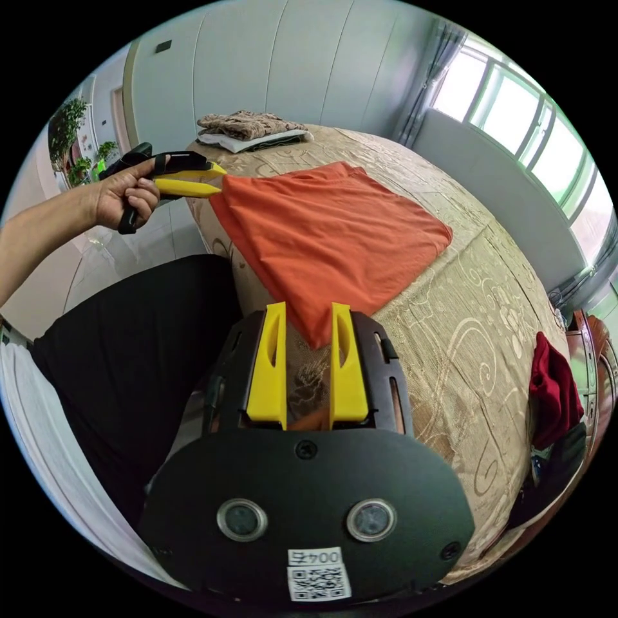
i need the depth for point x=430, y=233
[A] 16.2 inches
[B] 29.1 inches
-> [A] 16.2 inches
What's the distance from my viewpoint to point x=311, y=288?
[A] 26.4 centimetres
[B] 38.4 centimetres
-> [A] 26.4 centimetres
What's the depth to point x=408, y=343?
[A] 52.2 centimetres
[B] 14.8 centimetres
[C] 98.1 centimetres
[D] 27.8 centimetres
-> [D] 27.8 centimetres
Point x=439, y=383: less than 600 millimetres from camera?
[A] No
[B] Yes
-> [B] Yes
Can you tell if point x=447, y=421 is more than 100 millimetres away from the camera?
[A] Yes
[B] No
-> [A] Yes
